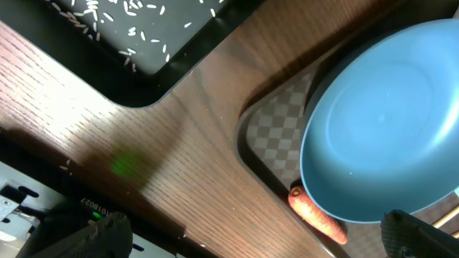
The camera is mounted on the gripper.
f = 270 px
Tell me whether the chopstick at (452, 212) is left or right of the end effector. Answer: right
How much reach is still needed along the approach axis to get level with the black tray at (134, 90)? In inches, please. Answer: 4.7 in
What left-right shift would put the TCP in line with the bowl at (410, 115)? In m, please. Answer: 0.161 m right
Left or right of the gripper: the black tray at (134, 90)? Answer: left
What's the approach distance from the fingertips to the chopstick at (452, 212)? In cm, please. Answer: 21.9 cm
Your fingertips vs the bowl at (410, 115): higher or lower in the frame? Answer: lower
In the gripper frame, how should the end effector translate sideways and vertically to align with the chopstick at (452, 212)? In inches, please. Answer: 11.2 in right, 7.8 in down
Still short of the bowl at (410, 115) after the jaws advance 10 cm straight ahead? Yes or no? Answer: yes
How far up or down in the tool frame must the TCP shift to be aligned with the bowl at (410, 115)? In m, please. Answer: 0.033 m down
